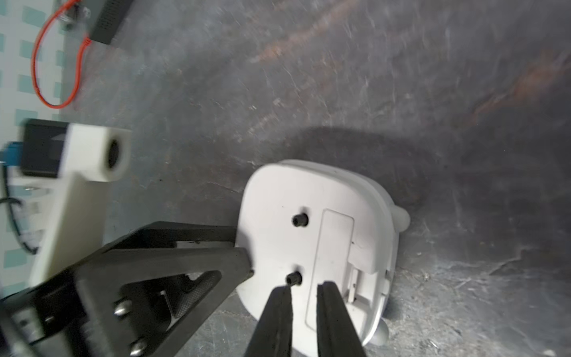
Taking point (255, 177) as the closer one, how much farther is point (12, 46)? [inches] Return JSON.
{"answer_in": 13.4}
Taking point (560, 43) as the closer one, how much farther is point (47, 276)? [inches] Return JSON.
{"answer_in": 2.0}
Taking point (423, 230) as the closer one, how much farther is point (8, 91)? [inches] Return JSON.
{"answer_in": 14.4}
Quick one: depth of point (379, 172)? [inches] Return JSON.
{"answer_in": 6.2}
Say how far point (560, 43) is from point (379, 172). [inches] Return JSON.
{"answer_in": 3.9}
